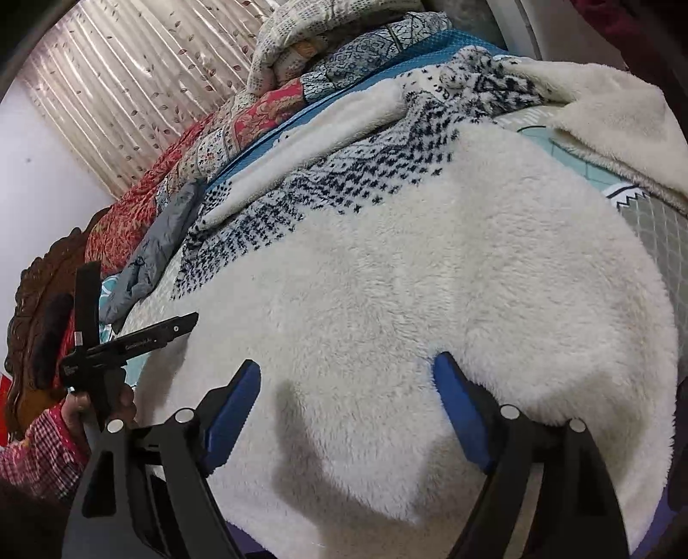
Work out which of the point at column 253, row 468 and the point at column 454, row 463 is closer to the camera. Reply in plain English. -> Depth-wise, of the point at column 253, row 468 and the point at column 454, row 463, the nearer is the point at column 454, row 463.
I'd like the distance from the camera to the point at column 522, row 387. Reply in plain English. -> The point at column 522, row 387 appears at a camera distance of 7.1 centimeters.
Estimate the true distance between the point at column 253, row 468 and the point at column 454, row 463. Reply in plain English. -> Between the point at column 253, row 468 and the point at column 454, row 463, the distance is 10.6 centimeters.
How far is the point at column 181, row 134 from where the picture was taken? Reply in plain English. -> The point at column 181, row 134 appears at a camera distance of 103.4 centimeters.
